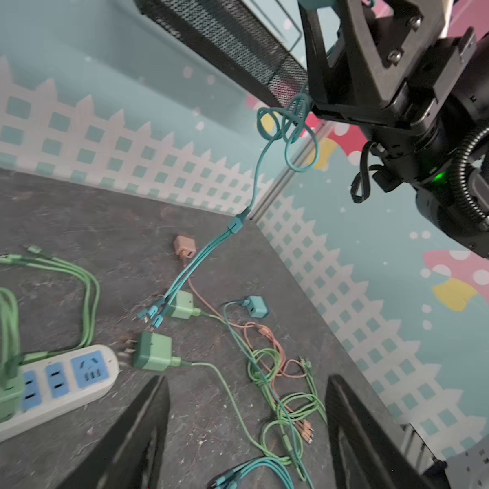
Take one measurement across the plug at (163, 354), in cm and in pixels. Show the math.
Real size ≈ 6.7 cm
Edge pixels: (136, 348), (180, 358)
Apparent size = √((180 - 136)² + (358 - 348)²) = 45 px
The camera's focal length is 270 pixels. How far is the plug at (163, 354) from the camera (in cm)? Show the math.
Distance = focal length · real size / apparent size = 270 · 6.7 / 45 = 40.2 cm
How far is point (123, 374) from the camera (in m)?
0.36
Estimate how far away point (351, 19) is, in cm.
15.2
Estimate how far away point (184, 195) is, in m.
0.80
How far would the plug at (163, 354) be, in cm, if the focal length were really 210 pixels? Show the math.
Distance = focal length · real size / apparent size = 210 · 6.7 / 45 = 31.3 cm
